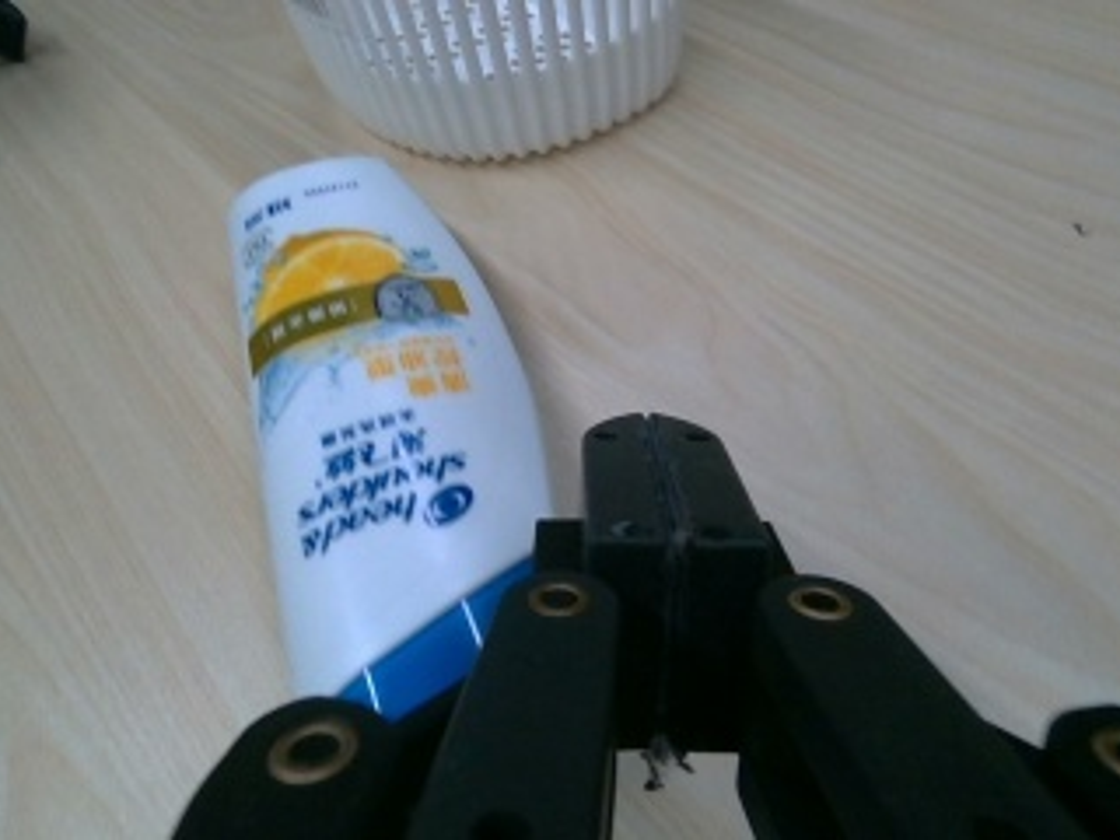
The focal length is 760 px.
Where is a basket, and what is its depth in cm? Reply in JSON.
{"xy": [495, 61], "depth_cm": 21.7}
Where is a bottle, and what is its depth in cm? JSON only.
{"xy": [372, 411], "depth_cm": 15.1}
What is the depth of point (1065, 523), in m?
0.156
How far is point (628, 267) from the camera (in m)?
0.215
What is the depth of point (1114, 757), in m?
0.055
